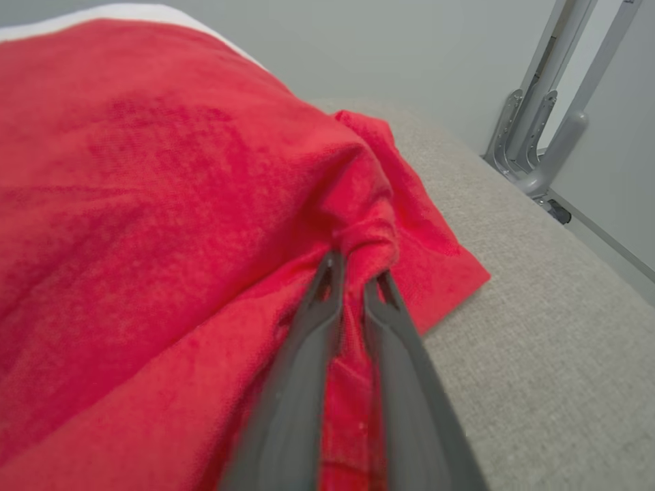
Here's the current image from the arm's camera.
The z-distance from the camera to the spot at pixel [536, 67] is 0.621 m.
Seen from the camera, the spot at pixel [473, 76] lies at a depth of 0.607 m.
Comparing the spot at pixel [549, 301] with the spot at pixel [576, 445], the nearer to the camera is the spot at pixel [576, 445].
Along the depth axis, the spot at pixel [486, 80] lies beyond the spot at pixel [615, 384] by 0.491 m.
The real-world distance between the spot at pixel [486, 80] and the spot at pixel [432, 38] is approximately 0.158 m.
